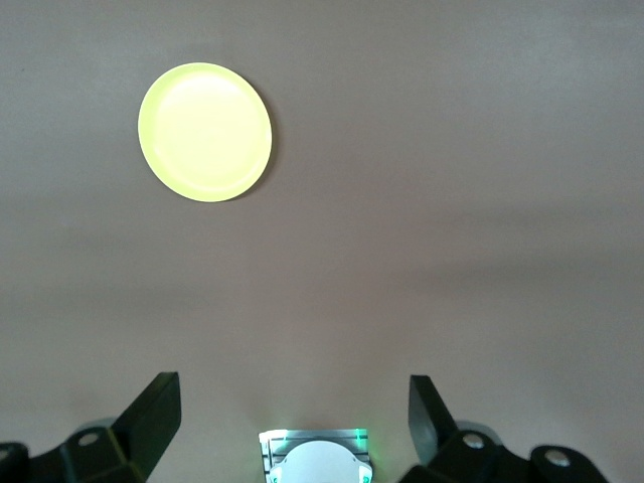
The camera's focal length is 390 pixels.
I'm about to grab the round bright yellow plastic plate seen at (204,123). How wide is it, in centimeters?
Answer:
18.2 centimeters
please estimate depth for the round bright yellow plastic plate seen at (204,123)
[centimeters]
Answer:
54.0 centimeters
